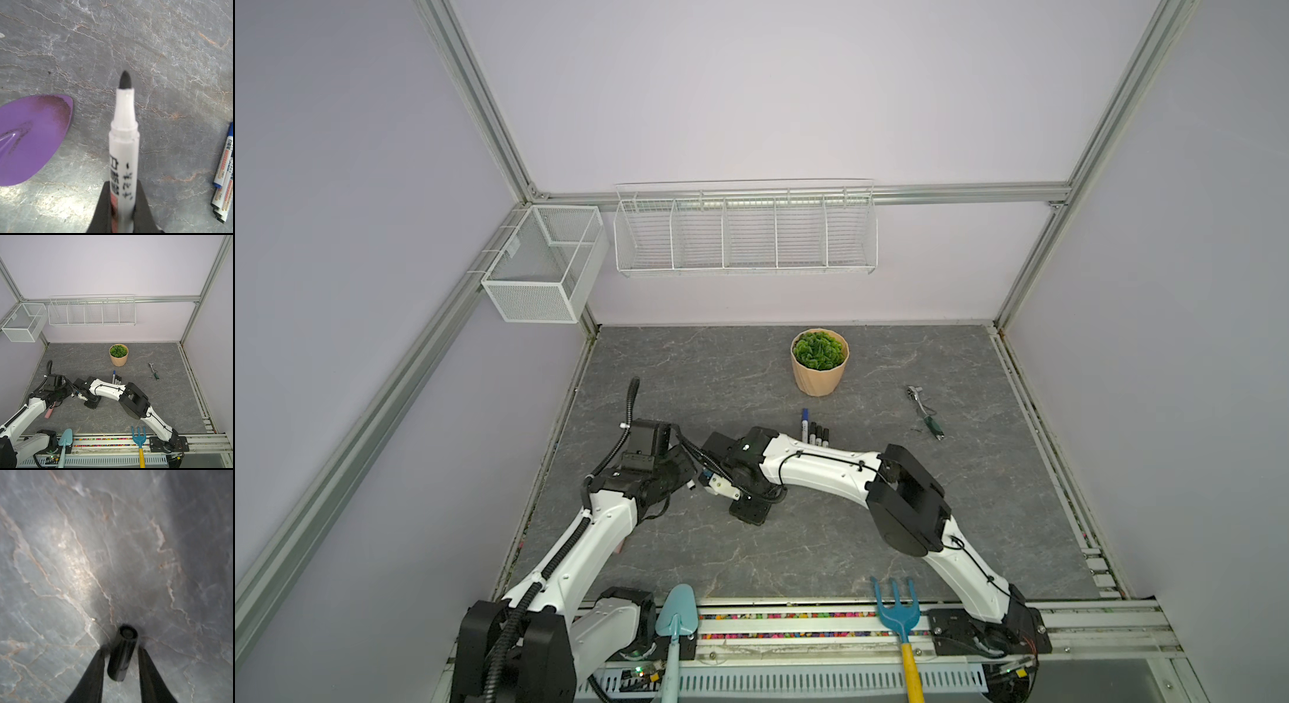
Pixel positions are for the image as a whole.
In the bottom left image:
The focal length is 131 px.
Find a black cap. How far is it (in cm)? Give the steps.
Pixel: (121, 659)
Endpoints: (113, 679), (130, 626)
Size in the image = sqrt((130 - 113)**2 + (679 - 626)**2) = 56 px
Real size ~ 4.0 cm
Distance = focal length * real size / size in the image = 131 * 4.0 / 56 = 9.4 cm
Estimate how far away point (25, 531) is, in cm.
6.8
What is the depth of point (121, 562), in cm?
7.1
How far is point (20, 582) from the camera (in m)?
0.079
